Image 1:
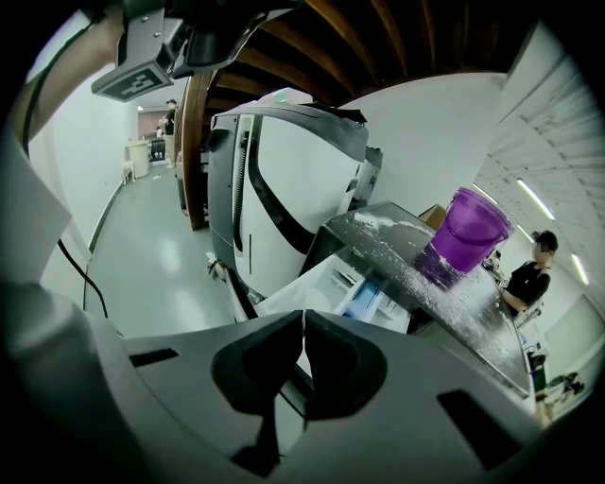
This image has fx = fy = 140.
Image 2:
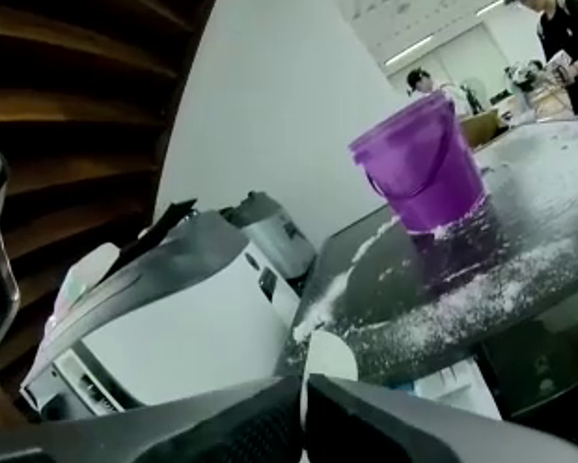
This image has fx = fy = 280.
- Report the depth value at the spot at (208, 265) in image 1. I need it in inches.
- ~43.0 in
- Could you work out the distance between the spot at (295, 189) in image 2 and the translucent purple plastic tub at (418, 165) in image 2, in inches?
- ~56.7 in
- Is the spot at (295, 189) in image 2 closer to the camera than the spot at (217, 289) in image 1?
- no
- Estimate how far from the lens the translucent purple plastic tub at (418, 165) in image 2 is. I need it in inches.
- ~13.5 in
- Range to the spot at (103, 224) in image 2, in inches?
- ~58.2 in
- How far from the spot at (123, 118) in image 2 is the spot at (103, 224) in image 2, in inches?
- ~23.9 in
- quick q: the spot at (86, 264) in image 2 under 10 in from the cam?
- no
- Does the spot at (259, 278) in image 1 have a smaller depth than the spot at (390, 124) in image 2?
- no
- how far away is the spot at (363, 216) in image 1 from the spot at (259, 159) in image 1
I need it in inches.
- ~14.4 in
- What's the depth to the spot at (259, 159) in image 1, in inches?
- ~16.3 in
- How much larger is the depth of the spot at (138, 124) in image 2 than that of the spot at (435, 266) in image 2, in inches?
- ~43.5 in
